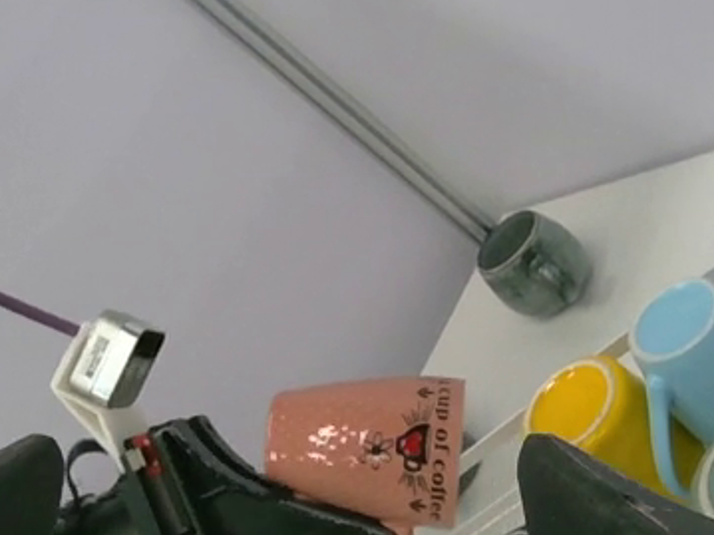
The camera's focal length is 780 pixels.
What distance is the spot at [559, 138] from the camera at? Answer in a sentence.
The spot at [559, 138] lies at roughly 87.7 centimetres from the camera.
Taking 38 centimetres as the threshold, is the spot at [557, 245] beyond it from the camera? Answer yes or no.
Yes.
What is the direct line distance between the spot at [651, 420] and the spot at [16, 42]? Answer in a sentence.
The distance of the spot at [651, 420] from the spot at [16, 42] is about 73.9 centimetres.
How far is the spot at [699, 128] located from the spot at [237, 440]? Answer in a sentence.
The Euclidean distance from the spot at [699, 128] to the spot at [237, 440] measures 58.0 centimetres.
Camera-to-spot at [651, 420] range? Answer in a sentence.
The spot at [651, 420] sits 44.9 centimetres from the camera.
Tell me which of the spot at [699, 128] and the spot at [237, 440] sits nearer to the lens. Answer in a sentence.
Of the spot at [237, 440] and the spot at [699, 128], the one nearer the lens is the spot at [699, 128].
